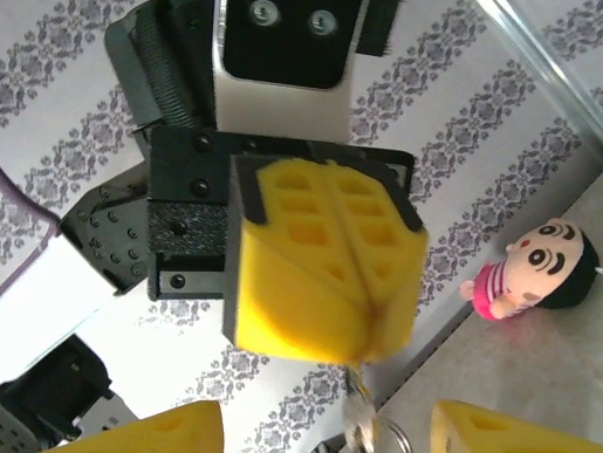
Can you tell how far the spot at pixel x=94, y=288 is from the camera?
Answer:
Roughly 29.7 cm.
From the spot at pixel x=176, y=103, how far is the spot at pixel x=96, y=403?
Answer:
roughly 30.2 cm
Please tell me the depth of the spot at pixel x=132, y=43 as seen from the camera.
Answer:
It's roughly 21.3 cm from the lens.
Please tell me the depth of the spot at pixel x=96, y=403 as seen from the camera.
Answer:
I'd say 39.5 cm.
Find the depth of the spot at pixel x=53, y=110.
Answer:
I'd estimate 70.4 cm.
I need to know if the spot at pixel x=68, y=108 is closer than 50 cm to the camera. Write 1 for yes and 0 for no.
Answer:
0
